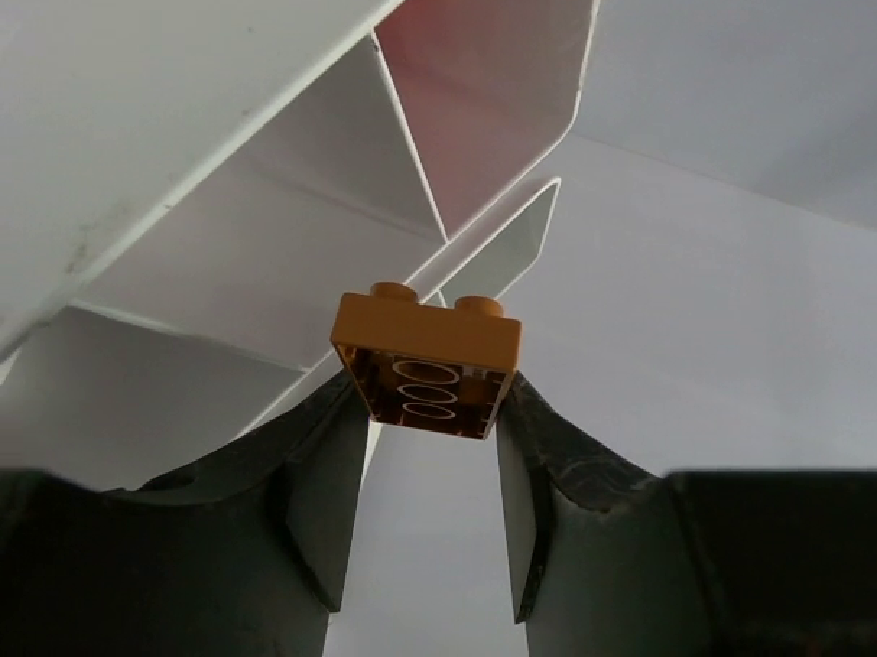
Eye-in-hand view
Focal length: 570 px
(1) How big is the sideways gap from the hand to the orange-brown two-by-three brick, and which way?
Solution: 0.3 centimeters to the right
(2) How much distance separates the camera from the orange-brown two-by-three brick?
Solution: roughly 11.9 centimeters
